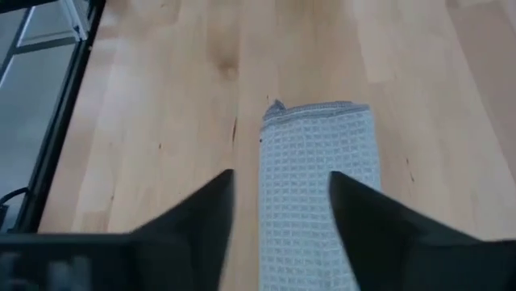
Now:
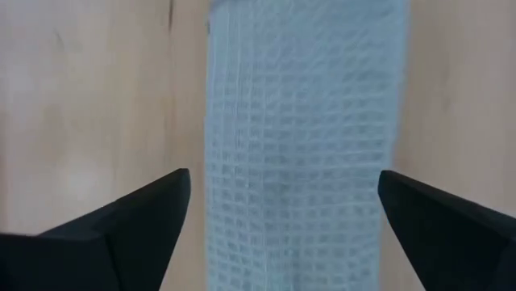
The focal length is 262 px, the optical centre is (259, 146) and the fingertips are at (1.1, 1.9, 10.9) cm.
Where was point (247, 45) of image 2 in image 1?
[286, 150]
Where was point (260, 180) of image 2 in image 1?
[300, 229]
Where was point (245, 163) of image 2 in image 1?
[289, 218]
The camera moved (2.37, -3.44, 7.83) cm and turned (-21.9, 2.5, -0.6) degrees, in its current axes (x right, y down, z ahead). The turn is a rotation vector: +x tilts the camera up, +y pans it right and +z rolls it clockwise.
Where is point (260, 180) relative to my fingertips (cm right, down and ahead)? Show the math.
Same point in image 1: (300, 229)
Lens distortion: small
Corrected for the turn = (300, 229) rotated by (21.9, -2.5, 0.6) degrees = (286, 126)
Parallax in y = 126 - 180 = -54 px
Pixels from centre = 126 - 146 = -20 px
Depth = (focal length * move down - pixels from centre * move ahead) / parallax = (262 * (-3.44) - (-20) * 7.83) / (-54) = (-901.28 - (-156.6)) / (-54) = -744.68 / (-54) = 13.8 cm
Right of the camera = (x - centre x) * depth / focal length = (260 - 259) * 13.8 / 262 = 0.1 cm
Down from the camera = (y - centre y) * depth / focal length = (180 - 146) * 13.8 / 262 = 1.8 cm
Offset = (right, down, depth) - fingertips = (0.1, 1.8, 13.8) - (1.1, 1.9, 10.9) = (-1.0, -0.1, 2.9) cm
Between the fingers? no
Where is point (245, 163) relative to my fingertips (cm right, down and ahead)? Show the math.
Same point in image 1: (289, 218)
Lens distortion: small
Corrected for the turn = (289, 218) rotated by (21.9, -2.5, 0.6) degrees = (276, 116)
Parallax in y = 116 - 163 = -47 px
Pixels from centre = 116 - 146 = -30 px
Depth = (focal length * move down - pixels from centre * move ahead) / parallax = (262 * (-3.44) - (-30) * 7.83) / (-47) = (-901.28 - (-234.9)) / (-47) = -666.38 / (-47) = 14.2 cm
Right of the camera = (x - centre x) * depth / focal length = (245 - 259) * 14.2 / 262 = -0.8 cm
Down from the camera = (y - centre y) * depth / focal length = (163 - 146) * 14.2 / 262 = 0.9 cm
Offset = (right, down, depth) - fingertips = (-0.8, 0.9, 14.2) - (1.1, 1.9, 10.9) = (-1.9, -1.0, 3.3) cm
Between the fingers? no
